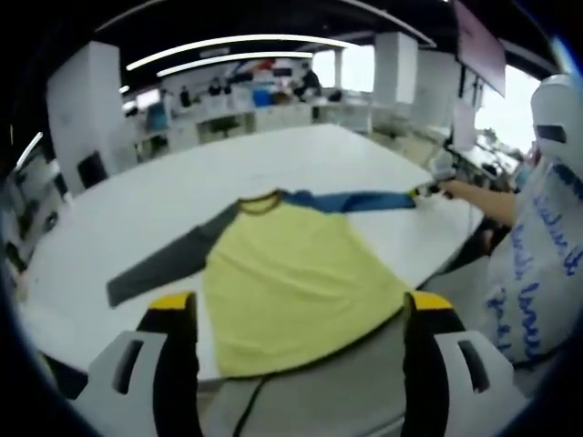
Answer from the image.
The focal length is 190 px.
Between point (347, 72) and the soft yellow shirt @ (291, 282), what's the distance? Approximately 5.847 metres
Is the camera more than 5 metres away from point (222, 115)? Nope
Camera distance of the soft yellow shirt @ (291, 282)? Approximately 0.348 metres
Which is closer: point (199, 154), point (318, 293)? Point (318, 293)
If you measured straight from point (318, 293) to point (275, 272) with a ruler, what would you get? Approximately 0.094 metres
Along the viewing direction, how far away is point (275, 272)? Approximately 0.367 metres
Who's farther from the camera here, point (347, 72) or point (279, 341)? Point (347, 72)
